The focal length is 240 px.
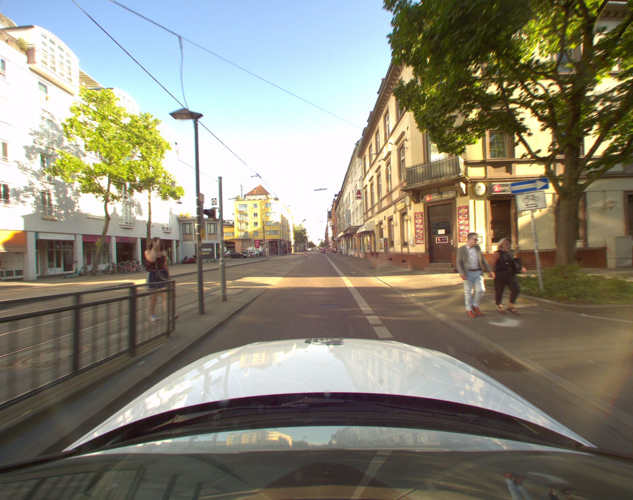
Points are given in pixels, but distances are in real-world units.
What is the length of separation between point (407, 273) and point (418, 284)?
9.61 ft

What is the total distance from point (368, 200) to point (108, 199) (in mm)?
22377

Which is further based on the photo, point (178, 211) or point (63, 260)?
point (178, 211)

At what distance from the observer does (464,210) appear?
10.9 metres

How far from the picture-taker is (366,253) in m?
26.3

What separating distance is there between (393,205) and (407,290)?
28.7 feet

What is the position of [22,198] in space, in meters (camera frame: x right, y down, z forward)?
(-20.74, -3.47, 16.48)

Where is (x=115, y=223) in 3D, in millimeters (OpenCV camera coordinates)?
(-20756, -2525, 23954)

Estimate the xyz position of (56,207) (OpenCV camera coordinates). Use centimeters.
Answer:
(-2078, -321, 1858)

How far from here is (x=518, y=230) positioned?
10.8m

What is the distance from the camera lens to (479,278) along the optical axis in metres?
4.96

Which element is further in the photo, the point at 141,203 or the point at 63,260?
the point at 141,203

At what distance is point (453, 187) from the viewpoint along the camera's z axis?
11.3 metres

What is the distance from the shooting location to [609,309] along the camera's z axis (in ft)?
15.6

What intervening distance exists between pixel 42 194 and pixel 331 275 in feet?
73.7

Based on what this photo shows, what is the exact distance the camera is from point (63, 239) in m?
19.1

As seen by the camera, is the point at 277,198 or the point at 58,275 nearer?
the point at 277,198

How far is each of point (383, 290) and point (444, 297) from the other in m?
1.94

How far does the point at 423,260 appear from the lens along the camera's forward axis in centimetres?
1228

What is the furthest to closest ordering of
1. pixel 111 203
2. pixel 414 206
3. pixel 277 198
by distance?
pixel 111 203
pixel 277 198
pixel 414 206

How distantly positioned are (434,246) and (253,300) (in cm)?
943

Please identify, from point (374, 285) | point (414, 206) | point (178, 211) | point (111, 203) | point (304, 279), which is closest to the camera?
point (374, 285)

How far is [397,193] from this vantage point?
15.2 meters
